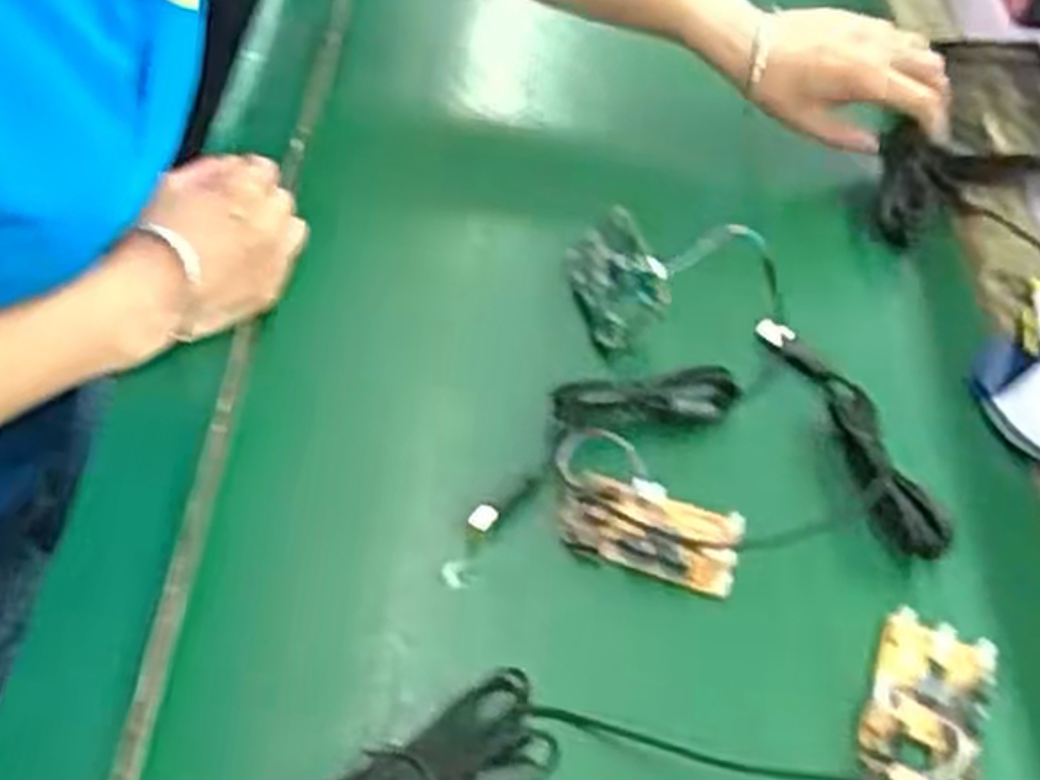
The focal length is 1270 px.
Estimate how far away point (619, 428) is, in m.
0.591
